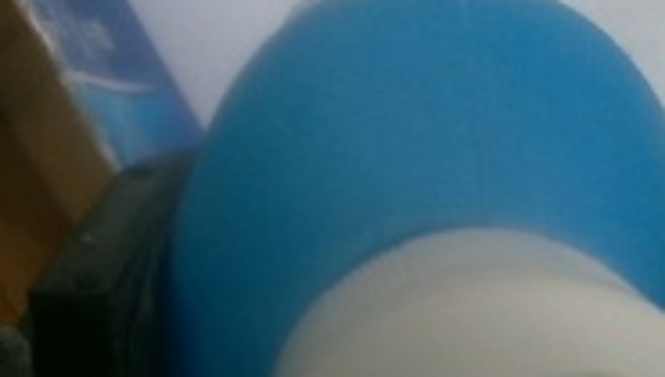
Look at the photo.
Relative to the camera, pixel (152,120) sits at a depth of 35 centimeters.
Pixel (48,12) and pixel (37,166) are 18 centimeters apart.
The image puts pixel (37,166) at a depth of 43 centimeters.
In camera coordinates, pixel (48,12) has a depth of 28 centimeters.
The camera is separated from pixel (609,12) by 43 centimeters.
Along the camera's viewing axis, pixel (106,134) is 28 centimeters out.
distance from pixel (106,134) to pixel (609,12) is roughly 29 centimeters
